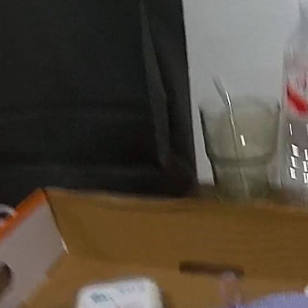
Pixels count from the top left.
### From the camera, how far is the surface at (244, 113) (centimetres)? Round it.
around 46 centimetres

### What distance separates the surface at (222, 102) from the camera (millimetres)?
around 481 millimetres

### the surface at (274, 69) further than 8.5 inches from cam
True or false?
true

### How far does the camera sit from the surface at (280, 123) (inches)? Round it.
around 17 inches

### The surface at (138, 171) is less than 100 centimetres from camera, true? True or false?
true

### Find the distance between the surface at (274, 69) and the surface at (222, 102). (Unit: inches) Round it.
around 3 inches

